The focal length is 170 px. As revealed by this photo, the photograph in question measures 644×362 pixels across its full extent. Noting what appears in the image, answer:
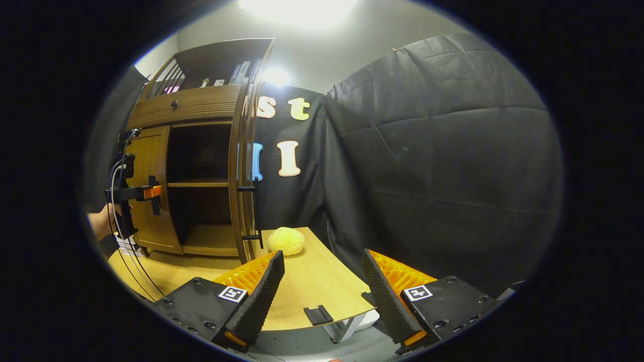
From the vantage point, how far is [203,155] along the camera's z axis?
23.46 inches

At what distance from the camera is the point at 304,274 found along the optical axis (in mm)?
517

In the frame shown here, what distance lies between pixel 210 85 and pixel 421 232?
124.2 centimetres

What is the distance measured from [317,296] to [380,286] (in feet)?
1.450

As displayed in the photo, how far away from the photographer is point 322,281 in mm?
478

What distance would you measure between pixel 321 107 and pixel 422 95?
42.88 inches

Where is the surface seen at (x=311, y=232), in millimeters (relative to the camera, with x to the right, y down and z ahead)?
(-73, 338, 963)

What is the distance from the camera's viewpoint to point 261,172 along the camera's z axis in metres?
1.227

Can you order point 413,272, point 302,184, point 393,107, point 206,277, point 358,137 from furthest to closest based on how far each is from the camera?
1. point 302,184
2. point 358,137
3. point 393,107
4. point 206,277
5. point 413,272

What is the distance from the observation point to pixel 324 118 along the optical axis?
1.353 meters

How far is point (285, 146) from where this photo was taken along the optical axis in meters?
1.284

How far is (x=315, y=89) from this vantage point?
1.401 m

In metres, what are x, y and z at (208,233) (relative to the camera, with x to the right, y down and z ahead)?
(-0.530, 0.253, 0.576)

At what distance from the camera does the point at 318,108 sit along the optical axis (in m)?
1.391

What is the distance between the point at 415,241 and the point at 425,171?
0.336 meters

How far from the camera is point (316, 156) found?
1371 millimetres

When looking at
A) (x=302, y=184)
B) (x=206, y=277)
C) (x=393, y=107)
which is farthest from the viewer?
(x=302, y=184)

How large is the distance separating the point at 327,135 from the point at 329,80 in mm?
850

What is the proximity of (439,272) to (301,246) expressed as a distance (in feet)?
2.057

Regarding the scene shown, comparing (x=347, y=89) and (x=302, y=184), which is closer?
(x=347, y=89)

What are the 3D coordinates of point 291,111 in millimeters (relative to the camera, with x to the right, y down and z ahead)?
(-282, -750, 1299)

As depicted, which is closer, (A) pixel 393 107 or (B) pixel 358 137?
(A) pixel 393 107

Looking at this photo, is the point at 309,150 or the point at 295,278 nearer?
the point at 295,278
